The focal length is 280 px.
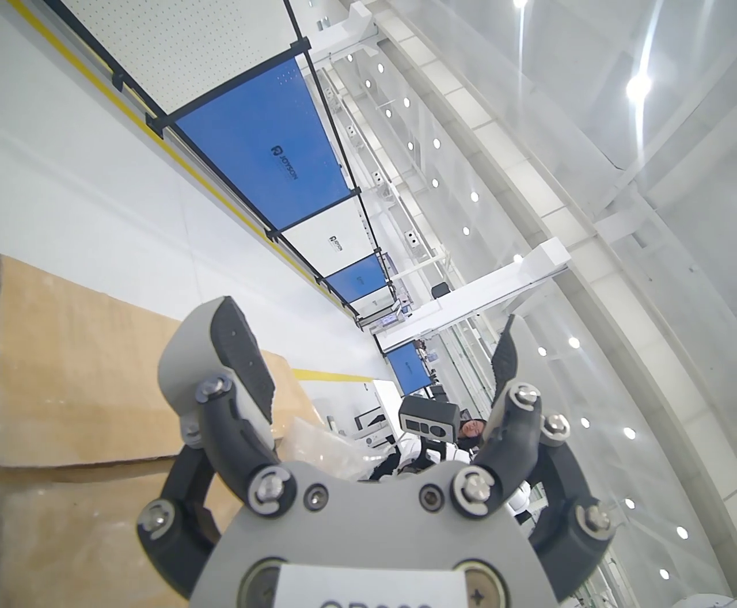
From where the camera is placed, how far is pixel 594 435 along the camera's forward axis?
27.134 feet

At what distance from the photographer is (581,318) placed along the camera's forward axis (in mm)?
7578

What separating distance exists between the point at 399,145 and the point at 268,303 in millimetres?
10115

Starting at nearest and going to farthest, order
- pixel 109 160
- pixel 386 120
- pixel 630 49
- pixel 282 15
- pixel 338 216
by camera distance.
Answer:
pixel 109 160 → pixel 282 15 → pixel 338 216 → pixel 630 49 → pixel 386 120

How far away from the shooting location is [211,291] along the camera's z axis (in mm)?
1608

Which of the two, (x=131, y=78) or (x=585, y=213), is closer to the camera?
(x=131, y=78)

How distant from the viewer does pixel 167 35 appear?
1.367 meters

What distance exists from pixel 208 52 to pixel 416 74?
10.569 metres

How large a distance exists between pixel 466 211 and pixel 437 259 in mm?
1838

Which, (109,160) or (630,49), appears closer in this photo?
(109,160)

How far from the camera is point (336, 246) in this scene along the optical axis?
12.524 ft

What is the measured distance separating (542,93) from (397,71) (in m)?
5.417

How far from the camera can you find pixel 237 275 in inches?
79.73

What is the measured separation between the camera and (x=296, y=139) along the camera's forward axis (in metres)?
2.261

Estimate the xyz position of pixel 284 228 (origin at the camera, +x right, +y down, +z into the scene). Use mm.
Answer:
(-1038, -865, 3098)

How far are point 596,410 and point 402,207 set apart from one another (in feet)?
29.492

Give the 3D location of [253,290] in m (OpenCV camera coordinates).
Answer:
(-0.978, -0.112, 2.176)

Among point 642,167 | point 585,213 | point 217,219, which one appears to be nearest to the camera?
point 217,219

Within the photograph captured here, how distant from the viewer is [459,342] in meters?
10.551

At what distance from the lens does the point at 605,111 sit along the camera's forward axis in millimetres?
5866

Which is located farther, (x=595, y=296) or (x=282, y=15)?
(x=595, y=296)

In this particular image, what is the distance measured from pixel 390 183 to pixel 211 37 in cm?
897.1

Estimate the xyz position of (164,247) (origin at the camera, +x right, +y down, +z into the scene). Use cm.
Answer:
(-109.5, -29.6, 138.2)
